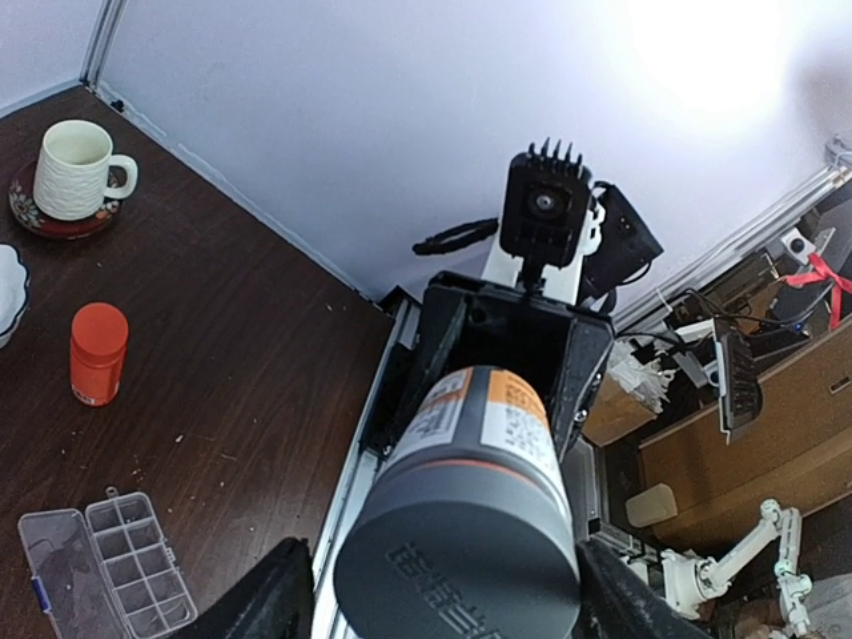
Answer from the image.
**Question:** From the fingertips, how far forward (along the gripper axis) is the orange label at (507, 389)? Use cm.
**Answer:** 6.0 cm.

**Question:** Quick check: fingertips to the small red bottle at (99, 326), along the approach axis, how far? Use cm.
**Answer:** 21.0 cm.

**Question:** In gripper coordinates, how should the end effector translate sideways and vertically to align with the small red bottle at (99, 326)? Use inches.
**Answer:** 11.2 in to the left / 1.3 in down.

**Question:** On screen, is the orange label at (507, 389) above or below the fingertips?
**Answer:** Above.

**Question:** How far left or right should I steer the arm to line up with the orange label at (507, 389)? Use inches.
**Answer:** 0.8 in to the right.

